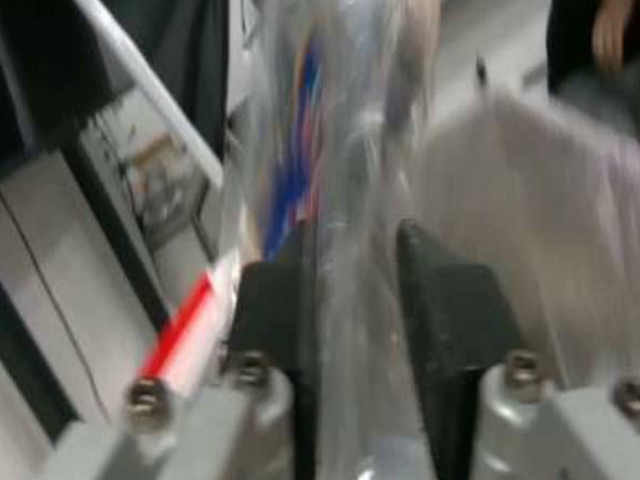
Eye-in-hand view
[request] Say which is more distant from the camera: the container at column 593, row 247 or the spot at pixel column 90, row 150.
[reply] the spot at pixel column 90, row 150
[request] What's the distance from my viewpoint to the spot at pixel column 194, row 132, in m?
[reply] 1.095 m
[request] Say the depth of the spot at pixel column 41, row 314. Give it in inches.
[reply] 37.8 in
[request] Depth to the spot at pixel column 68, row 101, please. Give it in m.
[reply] 1.035 m
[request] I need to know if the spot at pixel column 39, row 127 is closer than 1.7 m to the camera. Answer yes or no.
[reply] yes
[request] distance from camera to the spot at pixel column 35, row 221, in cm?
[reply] 103.3 cm
